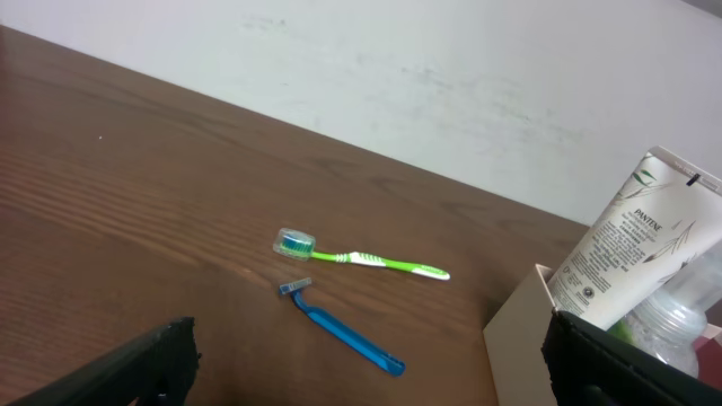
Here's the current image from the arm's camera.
If you scatter-plot the objects' pixel coordinates on matplotlib's default y-up axes without inverting them, which of the tube or the bottle seen at <662, 326> is plotted lower? Answer: the tube
Sweeping sideways from the photo's centre, which direction gets you to the edge without ever passing the bottle seen at <662, 326>, right or left? Answer: left
Counting pixel rows from the top of the image, which of the bottle seen at <662, 326> or the tube has the higher row index? Answer: the bottle
If the picture stays fixed, which way must the frame move to put the tube in the centre, left or right? Answer: right
Where would the tube land, top or bottom, once the image is given a quarter-turn counterclockwise? Answer: top
